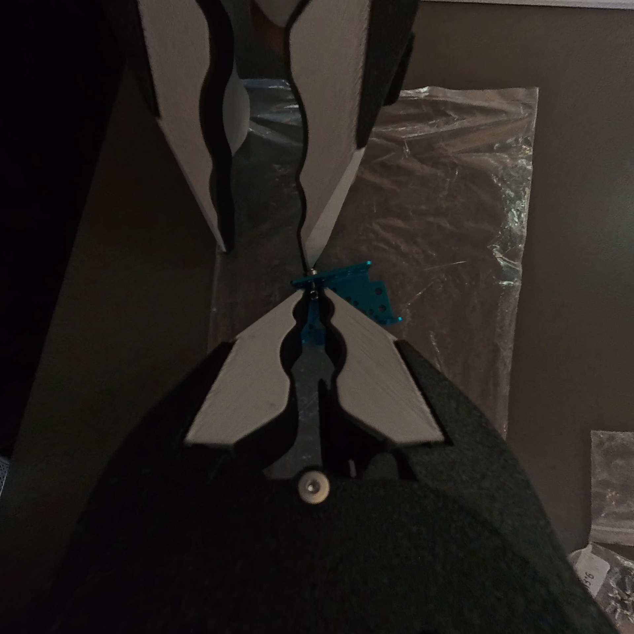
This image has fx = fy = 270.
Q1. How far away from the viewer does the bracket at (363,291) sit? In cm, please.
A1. Estimated at 15.1 cm.

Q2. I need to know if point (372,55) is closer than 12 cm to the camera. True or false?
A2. True.

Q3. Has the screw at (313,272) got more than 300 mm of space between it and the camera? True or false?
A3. False.

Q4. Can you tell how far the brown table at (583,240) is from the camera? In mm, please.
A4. Estimated at 147 mm.

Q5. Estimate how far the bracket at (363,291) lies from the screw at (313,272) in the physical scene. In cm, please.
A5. It comes to 3.1 cm.

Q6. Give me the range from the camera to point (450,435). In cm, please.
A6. About 6.5 cm.

